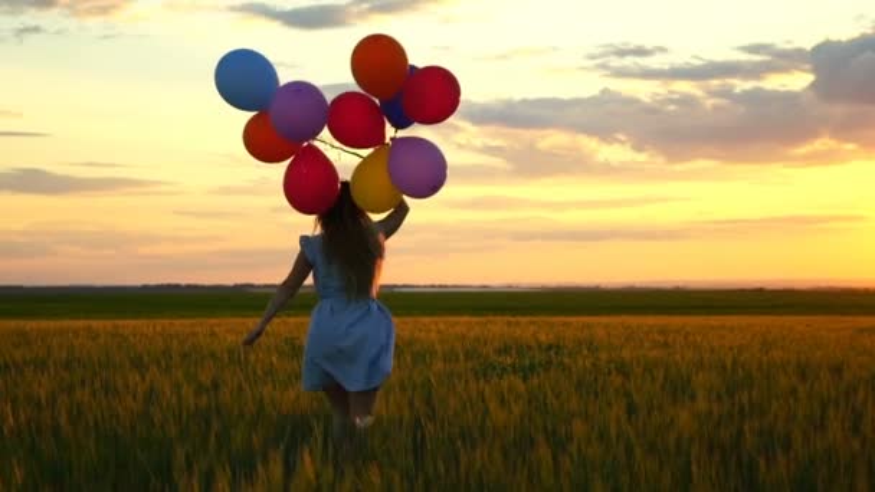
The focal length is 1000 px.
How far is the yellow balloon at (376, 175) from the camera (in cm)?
567.2
